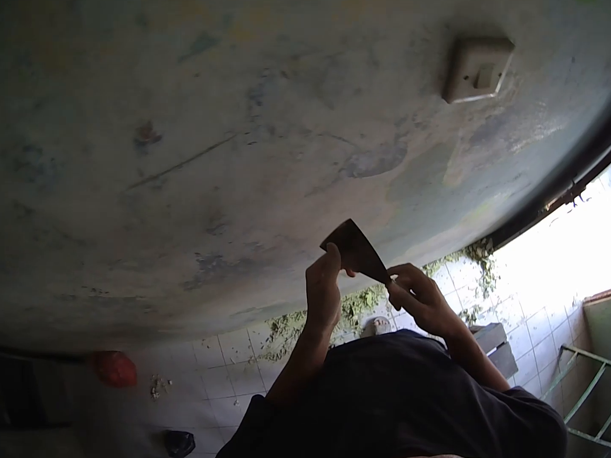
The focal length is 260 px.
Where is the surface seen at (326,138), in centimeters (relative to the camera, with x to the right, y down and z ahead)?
(2.0, -9.0, 24.9)

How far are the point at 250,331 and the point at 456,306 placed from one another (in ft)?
4.178

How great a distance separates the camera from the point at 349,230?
0.366 meters

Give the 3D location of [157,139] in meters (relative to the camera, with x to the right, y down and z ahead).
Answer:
(-0.119, -0.072, 0.178)

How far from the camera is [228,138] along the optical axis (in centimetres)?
20.9

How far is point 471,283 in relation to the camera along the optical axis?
1.367 metres

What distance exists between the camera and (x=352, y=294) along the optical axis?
1.494 metres

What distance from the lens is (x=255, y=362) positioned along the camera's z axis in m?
1.432

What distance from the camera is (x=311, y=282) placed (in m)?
0.401

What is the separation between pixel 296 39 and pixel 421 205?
440 millimetres

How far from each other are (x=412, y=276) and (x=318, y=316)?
0.519ft

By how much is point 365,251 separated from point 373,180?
4.07 inches

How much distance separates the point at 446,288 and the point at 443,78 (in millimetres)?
1502

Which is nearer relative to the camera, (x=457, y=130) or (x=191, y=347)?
(x=457, y=130)

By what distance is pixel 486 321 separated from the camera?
1.266 metres

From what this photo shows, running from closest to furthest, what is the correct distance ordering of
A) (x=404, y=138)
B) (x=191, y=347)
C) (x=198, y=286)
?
(x=404, y=138)
(x=198, y=286)
(x=191, y=347)

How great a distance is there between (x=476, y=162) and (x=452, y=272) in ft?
4.116

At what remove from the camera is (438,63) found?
177mm

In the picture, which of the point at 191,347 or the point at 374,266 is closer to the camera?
the point at 374,266

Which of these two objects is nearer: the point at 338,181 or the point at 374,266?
the point at 338,181

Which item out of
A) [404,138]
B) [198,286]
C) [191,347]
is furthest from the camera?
[191,347]

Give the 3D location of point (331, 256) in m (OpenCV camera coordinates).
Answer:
(0.039, 0.042, 0.397)

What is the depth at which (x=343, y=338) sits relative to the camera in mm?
1411
